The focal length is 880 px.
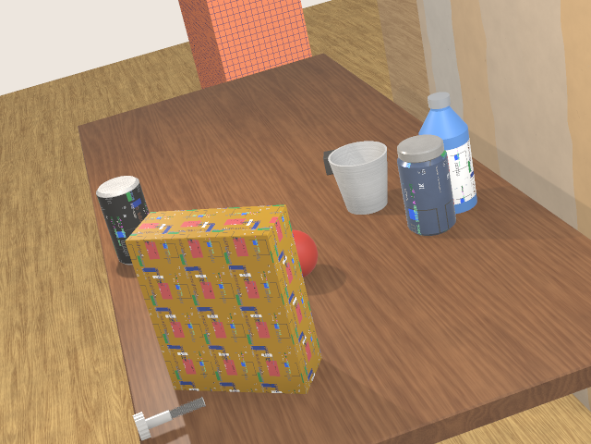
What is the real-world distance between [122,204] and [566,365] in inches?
26.05

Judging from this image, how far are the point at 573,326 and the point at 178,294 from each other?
433 millimetres

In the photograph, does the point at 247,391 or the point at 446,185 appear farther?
the point at 446,185

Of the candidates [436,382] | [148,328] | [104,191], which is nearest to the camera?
[436,382]

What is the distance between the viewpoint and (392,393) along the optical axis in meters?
0.935

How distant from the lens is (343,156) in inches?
52.66

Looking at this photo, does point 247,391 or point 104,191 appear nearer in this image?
point 247,391

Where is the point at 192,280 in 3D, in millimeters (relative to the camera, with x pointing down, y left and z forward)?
(62, 109, 929)

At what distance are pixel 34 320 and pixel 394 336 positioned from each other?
6.458ft

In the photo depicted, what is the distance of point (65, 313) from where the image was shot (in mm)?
2748

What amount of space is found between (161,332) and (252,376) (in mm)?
113

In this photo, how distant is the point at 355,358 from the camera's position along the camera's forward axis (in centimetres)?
100.3

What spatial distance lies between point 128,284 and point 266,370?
14.98 inches

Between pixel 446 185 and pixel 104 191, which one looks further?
pixel 104 191

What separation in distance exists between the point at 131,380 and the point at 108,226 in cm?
31.9

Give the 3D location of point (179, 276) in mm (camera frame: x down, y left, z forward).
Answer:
(57, 123, 931)

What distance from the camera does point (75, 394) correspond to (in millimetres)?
2342

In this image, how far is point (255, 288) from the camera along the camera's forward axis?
2.984ft

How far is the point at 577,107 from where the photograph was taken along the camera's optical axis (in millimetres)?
1561

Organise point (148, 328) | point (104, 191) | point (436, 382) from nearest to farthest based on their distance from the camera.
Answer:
point (436, 382) < point (148, 328) < point (104, 191)

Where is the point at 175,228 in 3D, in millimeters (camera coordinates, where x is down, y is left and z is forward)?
(6, 127, 930)

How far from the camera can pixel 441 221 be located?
120.0cm

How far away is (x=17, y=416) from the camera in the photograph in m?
2.305
